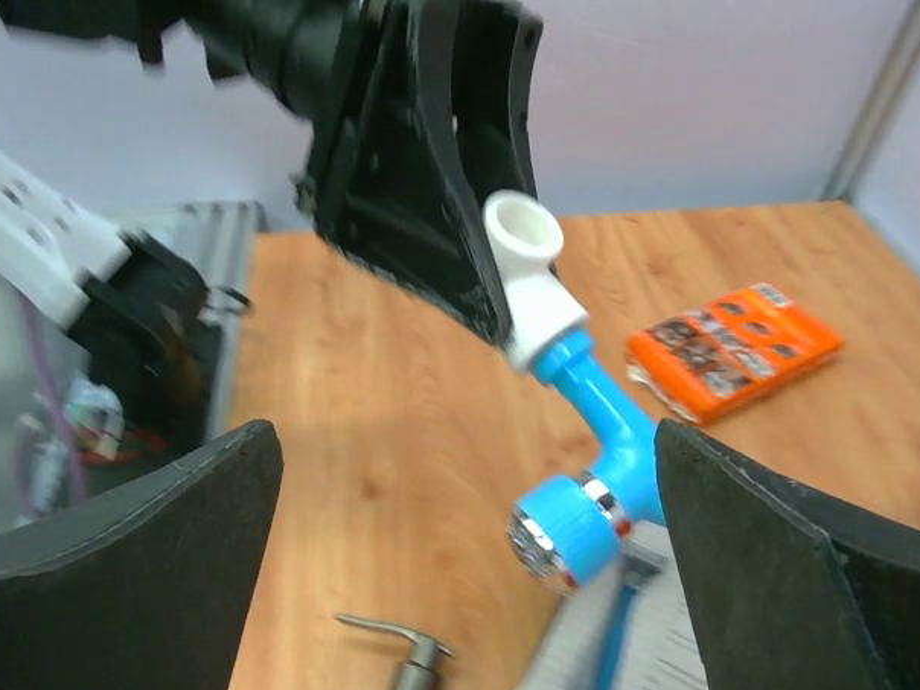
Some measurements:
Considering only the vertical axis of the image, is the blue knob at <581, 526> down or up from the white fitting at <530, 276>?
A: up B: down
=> B
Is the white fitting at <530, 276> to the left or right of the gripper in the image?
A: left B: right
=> B
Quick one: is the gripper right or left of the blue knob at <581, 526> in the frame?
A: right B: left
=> B
